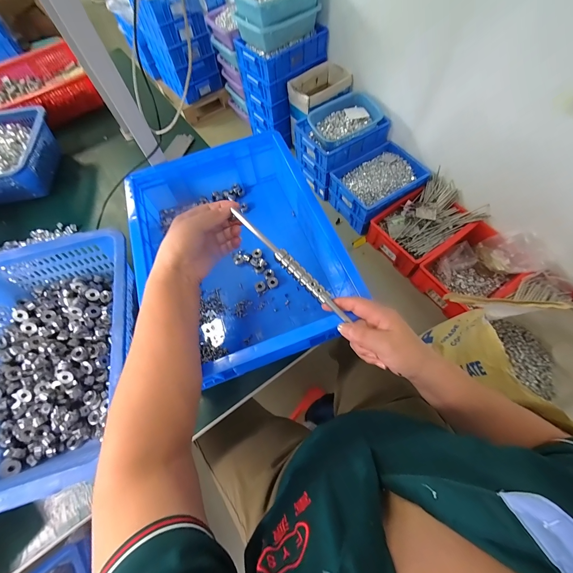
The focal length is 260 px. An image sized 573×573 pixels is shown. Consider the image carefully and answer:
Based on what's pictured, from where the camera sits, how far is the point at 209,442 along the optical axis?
0.571 meters

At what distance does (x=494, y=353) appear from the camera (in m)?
0.604

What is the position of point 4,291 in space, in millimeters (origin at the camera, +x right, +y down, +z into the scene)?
(-490, 9, 459)

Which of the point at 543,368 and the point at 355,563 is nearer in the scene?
the point at 355,563

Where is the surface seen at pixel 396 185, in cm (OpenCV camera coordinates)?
(57.6, -52.9, 138.3)

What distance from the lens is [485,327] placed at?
620 mm

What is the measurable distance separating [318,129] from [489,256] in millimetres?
1058

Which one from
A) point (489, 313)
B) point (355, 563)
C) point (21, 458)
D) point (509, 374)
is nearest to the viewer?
point (355, 563)

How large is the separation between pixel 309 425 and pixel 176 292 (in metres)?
0.492

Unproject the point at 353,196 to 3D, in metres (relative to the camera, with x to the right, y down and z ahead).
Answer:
(0.333, -0.446, 1.304)

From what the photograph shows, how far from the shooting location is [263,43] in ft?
4.252

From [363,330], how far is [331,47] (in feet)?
6.002

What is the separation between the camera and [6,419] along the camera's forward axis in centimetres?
39.2

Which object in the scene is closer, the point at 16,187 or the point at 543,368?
the point at 16,187

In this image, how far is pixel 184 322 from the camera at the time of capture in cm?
31.2

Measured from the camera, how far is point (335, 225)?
58.43 inches

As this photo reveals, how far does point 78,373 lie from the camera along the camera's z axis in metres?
0.405

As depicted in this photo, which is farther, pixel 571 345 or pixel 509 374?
pixel 571 345

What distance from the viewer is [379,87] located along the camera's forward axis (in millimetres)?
1401

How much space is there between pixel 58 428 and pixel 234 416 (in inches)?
12.31

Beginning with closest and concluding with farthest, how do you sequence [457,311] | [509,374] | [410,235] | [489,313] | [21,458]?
1. [21,458]
2. [509,374]
3. [489,313]
4. [457,311]
5. [410,235]

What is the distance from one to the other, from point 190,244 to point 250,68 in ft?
5.322

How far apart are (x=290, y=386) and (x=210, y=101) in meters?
2.068
